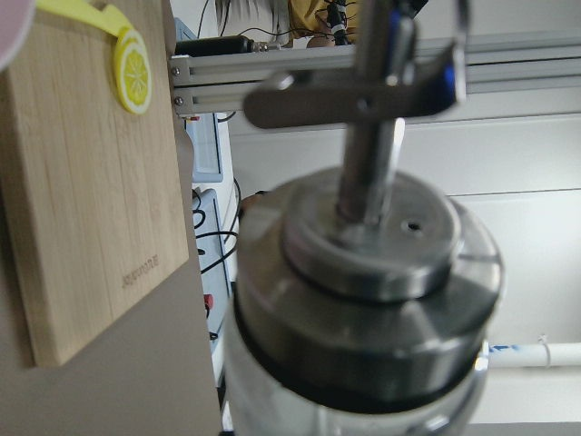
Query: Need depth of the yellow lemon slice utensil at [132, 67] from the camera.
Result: 34.5 centimeters.
